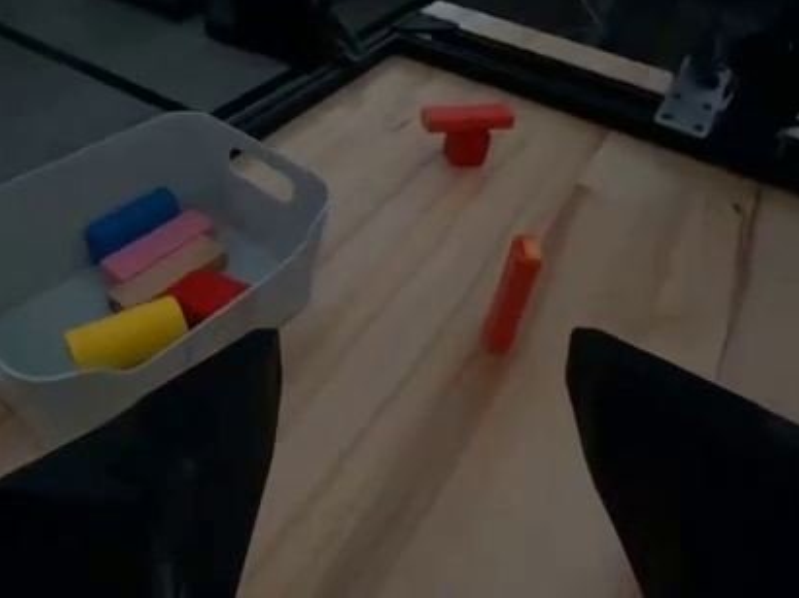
Prompt: Should the camera pan left to bring the red bar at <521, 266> to the centre of the shot?
Response: no

Prompt: For the small red block at <203, 290> to come late in a sideways sweep across the picture, which side should the sweep start on, left or right?
Response: right

Prompt: If the red bar were knocked directly away from the small red block at <203, 290>, would it slide toward the left or right edge of the picture?
Response: right

